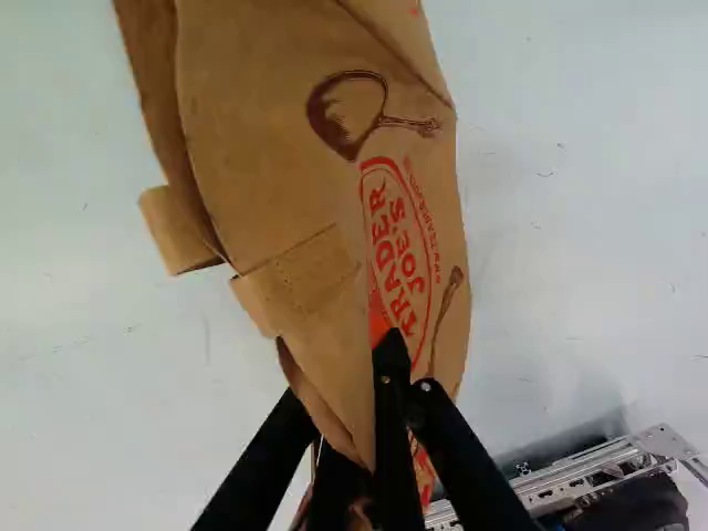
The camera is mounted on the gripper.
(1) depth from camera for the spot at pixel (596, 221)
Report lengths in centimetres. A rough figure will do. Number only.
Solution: 35
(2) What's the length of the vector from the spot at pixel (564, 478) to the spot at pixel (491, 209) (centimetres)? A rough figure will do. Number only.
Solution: 43
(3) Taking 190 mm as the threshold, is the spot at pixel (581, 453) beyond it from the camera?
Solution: yes
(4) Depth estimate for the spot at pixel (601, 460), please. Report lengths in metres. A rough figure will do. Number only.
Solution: 0.40
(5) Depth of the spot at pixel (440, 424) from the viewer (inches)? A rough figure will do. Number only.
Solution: 4
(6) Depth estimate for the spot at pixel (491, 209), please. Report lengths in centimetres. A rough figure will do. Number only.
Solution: 35
